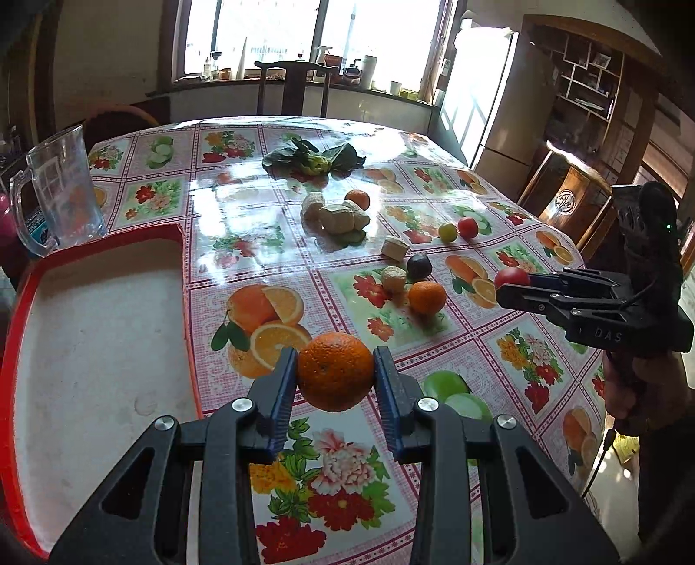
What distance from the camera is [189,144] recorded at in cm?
37.4

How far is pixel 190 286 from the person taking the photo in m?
0.22

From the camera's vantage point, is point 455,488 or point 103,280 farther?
point 103,280

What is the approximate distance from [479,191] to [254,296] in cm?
52.4

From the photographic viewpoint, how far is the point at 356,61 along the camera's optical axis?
127.9 centimetres

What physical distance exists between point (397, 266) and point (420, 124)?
1860 mm

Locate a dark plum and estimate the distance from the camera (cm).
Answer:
[418, 266], 26.9 cm

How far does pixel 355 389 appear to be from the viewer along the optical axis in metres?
0.11

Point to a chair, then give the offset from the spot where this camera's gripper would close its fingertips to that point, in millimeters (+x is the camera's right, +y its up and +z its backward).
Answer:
(293, 89), offset (-220, 1114, -1043)

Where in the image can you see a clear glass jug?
[61, 204]

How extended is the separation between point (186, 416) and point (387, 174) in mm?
470

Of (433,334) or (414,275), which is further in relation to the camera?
(414,275)

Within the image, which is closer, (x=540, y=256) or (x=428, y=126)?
(x=540, y=256)

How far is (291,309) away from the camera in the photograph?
0.732 feet

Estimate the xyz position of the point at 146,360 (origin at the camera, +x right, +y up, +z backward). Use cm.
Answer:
(-14.3, -5.7, -16.2)

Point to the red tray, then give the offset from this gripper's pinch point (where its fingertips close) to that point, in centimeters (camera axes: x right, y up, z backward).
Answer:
(108, 326), offset (-19.6, 0.0, -3.9)

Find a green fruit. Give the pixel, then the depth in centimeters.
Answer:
[448,233], 33.7 centimeters

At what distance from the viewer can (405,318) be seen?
0.781 feet

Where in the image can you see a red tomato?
(468, 227)

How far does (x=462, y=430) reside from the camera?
0.210 ft

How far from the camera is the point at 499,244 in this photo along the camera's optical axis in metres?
0.37

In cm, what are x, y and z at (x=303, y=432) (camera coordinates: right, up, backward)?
(-2.0, -9.6, -15.5)

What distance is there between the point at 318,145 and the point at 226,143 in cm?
17.6
